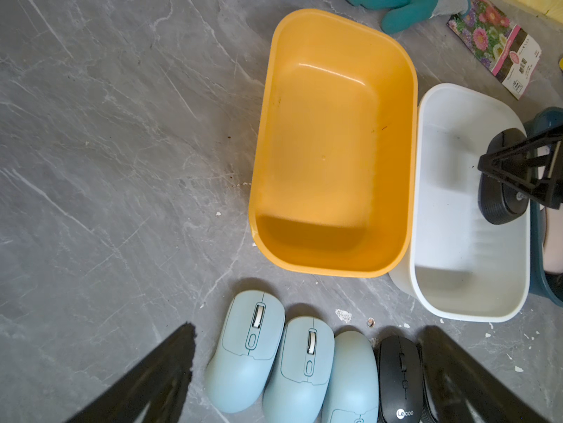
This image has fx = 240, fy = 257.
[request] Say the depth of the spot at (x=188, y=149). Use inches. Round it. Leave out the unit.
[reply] 10
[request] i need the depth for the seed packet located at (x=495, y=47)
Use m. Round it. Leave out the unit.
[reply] 0.35
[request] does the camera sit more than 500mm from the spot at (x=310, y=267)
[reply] Nope
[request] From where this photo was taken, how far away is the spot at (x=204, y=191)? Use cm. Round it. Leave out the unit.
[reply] 26
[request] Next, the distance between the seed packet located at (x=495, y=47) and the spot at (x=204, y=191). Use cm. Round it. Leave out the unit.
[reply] 51
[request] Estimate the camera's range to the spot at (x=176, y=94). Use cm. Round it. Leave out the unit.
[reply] 27
